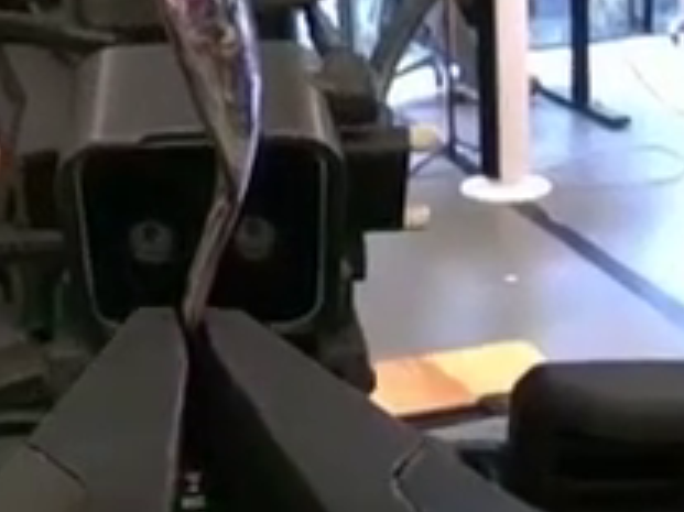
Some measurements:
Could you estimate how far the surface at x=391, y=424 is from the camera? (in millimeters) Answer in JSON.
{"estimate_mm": 83}
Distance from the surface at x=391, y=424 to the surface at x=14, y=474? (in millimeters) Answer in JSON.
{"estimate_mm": 28}
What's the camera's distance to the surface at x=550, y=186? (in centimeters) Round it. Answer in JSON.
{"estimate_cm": 382}
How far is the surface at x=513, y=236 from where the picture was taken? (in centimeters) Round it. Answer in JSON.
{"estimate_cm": 342}
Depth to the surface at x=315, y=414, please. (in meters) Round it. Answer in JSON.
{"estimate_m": 0.08}
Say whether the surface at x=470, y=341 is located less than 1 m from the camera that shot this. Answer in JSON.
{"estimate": false}
